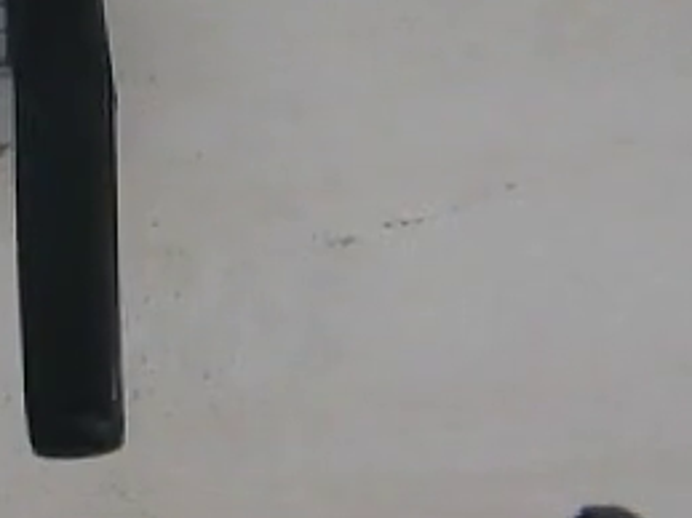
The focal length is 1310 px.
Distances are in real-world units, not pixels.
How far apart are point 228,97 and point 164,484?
0.104 m

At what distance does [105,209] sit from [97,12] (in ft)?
0.153

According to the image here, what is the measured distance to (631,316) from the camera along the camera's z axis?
323mm

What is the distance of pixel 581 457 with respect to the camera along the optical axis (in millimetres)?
308

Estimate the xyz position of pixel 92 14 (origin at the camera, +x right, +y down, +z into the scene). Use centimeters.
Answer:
(-5.1, -4.9, 26.1)

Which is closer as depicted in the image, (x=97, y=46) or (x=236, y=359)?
(x=97, y=46)

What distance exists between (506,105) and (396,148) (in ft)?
0.101

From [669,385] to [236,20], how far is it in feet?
0.472

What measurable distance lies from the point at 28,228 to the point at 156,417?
0.081 m

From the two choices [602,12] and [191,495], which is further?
[602,12]

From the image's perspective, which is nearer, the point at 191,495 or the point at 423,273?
the point at 191,495

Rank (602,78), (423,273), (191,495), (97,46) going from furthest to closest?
(602,78), (423,273), (191,495), (97,46)

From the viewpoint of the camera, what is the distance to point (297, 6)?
0.356 metres

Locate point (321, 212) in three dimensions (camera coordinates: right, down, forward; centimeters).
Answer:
(-0.6, -1.2, 33.0)

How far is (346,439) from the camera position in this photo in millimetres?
306

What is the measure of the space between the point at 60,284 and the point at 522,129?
5.87 inches

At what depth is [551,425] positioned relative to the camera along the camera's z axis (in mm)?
310

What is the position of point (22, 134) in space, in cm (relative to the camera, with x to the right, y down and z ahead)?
(-6.1, -2.4, 24.5)

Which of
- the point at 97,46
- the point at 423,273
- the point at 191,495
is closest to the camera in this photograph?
the point at 97,46

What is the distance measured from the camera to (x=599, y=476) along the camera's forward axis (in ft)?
1.004

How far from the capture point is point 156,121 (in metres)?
0.339

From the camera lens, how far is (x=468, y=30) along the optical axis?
35.5cm

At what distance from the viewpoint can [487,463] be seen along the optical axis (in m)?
0.306
